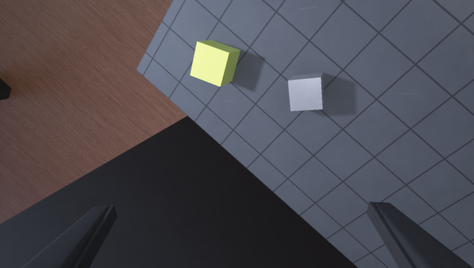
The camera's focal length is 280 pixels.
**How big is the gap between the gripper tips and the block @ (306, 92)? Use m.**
0.274 metres

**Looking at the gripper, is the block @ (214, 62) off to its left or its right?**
Left

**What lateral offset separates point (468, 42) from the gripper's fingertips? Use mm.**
260 millimetres right

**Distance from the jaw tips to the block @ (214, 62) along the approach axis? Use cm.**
29.5 centimetres

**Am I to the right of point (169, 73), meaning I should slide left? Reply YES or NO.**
YES

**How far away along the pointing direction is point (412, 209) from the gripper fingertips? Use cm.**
23.2 centimetres

